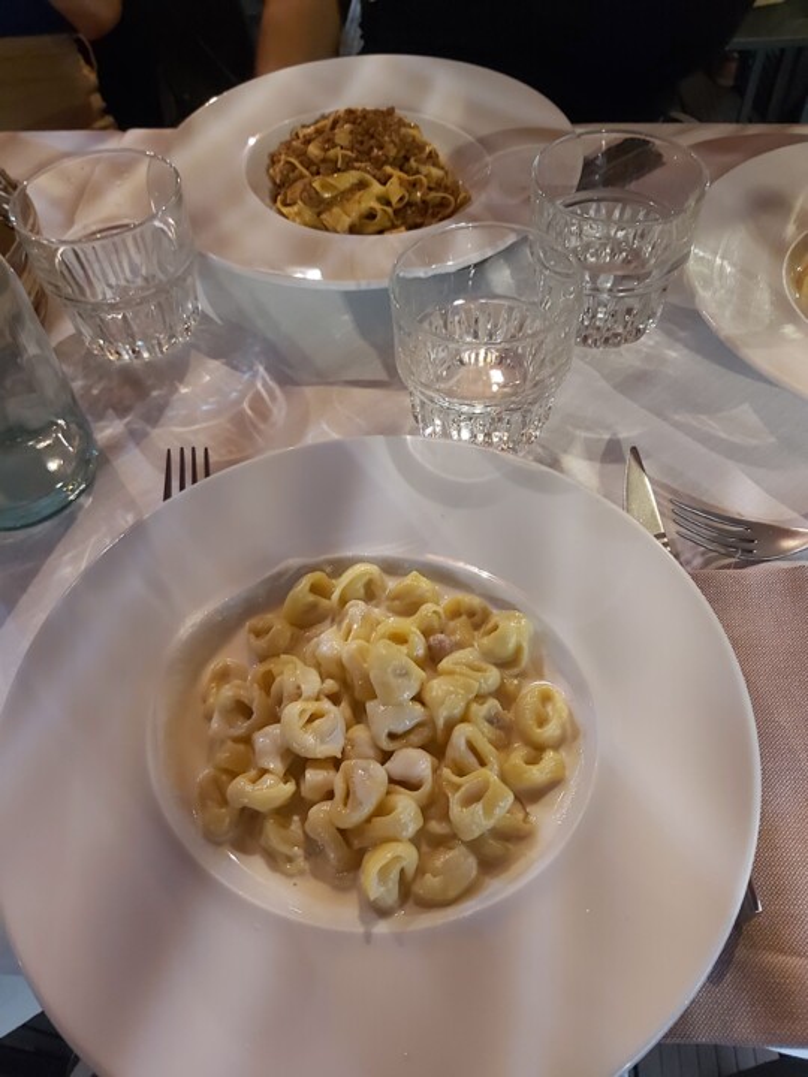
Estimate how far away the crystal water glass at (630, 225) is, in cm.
45.2
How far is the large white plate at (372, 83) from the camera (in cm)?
53.2
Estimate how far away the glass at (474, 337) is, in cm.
40.6
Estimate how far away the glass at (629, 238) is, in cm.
45.2
